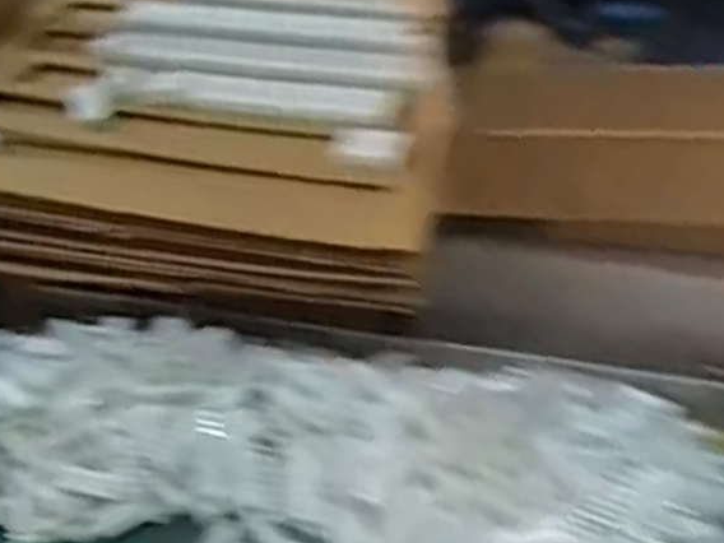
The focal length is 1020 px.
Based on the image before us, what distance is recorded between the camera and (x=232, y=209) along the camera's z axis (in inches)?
21.28

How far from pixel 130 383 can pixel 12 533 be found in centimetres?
8.2

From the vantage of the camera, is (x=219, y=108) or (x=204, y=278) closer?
(x=204, y=278)

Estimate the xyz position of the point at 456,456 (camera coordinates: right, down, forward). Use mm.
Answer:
(39, 77, 427)

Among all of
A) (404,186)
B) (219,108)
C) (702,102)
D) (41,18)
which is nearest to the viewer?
(702,102)

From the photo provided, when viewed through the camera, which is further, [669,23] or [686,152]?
[669,23]

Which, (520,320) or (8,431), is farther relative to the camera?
(520,320)

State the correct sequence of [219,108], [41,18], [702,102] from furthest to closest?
[41,18], [219,108], [702,102]

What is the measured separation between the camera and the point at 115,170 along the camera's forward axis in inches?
20.91

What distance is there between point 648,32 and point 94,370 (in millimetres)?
335

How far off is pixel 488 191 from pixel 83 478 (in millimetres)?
216

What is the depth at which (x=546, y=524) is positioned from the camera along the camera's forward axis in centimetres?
40.8

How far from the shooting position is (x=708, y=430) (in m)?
0.479

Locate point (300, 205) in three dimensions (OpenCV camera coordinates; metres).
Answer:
(-0.032, -0.034, 0.522)

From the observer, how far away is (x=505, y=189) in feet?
1.445

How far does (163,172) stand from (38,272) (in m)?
0.083

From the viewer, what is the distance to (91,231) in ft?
1.553

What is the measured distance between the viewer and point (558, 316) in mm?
505

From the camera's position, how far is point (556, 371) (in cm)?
47.9

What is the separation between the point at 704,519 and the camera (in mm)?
428

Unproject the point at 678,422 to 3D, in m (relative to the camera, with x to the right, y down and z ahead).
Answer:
(0.142, 0.068, 0.474)

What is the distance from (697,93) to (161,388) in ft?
0.844

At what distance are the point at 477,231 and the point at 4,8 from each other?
340 mm
